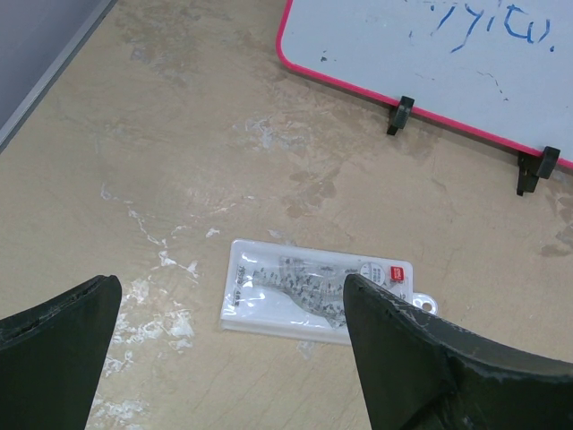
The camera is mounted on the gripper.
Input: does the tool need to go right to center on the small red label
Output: Yes
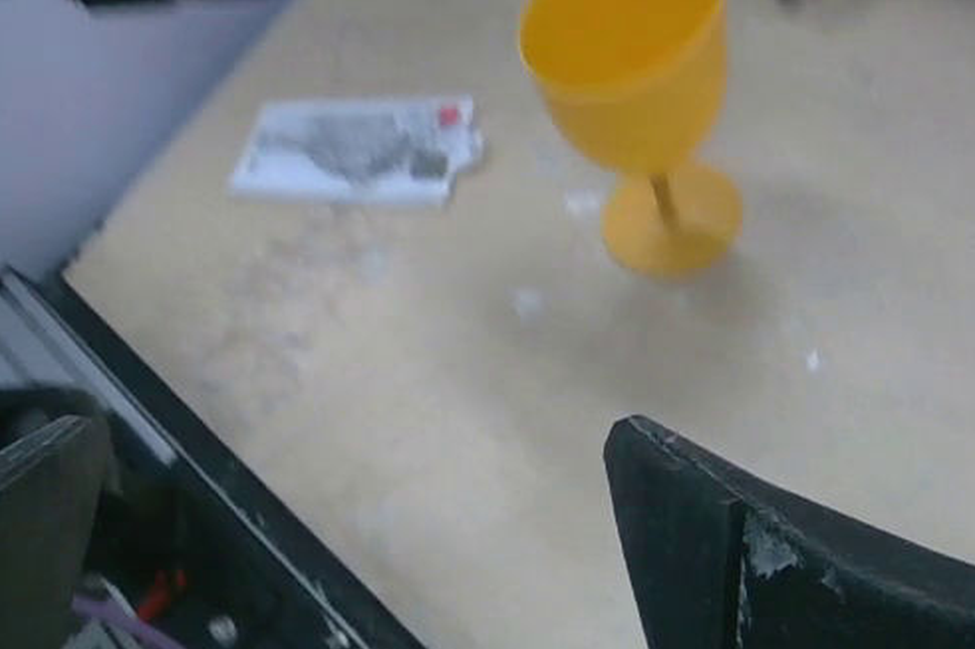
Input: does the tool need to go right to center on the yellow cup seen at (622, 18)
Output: Yes
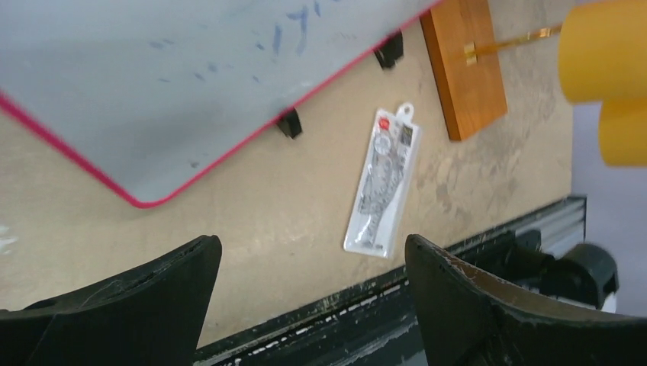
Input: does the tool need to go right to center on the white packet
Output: Yes
